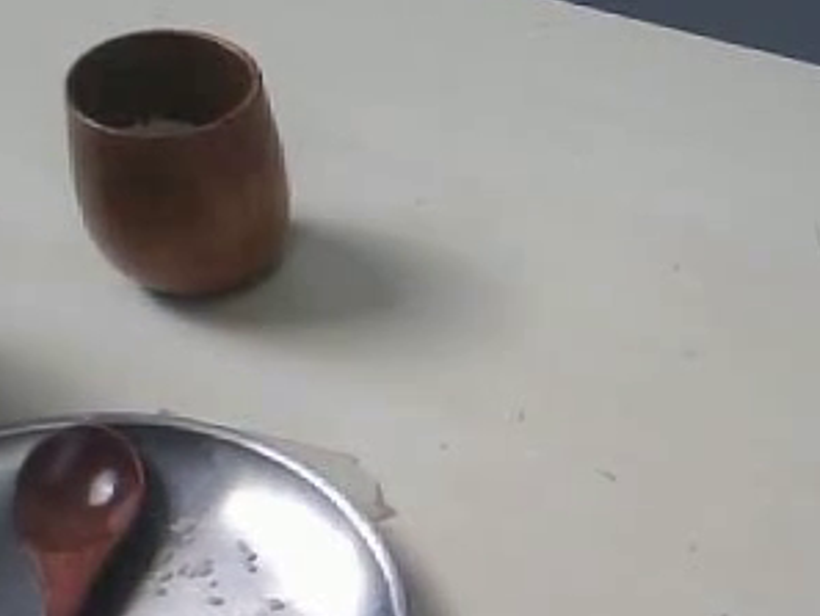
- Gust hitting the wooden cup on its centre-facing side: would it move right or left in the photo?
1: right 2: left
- 2: left
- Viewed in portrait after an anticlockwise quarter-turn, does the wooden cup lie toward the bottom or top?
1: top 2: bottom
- 2: bottom
